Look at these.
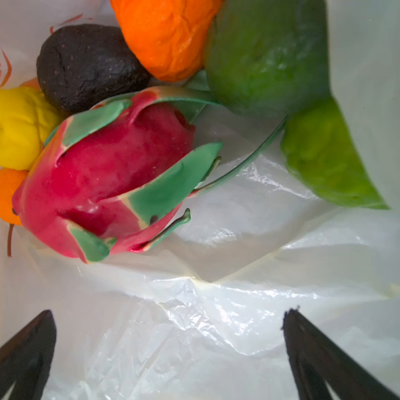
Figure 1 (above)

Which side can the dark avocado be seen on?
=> left
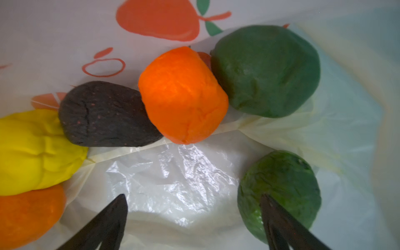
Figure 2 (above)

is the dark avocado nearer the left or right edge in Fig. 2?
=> left
